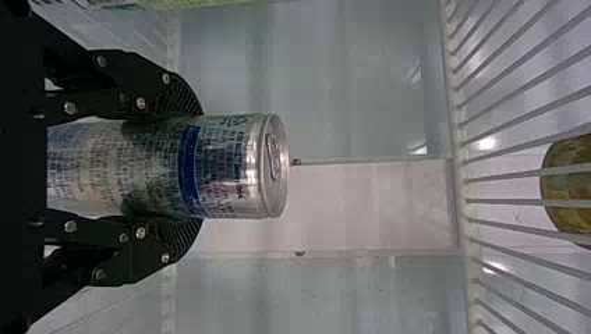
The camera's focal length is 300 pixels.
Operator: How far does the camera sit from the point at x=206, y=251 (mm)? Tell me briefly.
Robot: The point at x=206, y=251 sits 301 mm from the camera.
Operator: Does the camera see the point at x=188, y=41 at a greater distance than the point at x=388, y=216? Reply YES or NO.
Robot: YES.
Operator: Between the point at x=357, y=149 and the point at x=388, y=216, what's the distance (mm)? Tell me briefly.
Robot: Taking depth into account, the point at x=357, y=149 and the point at x=388, y=216 are 71 mm apart.
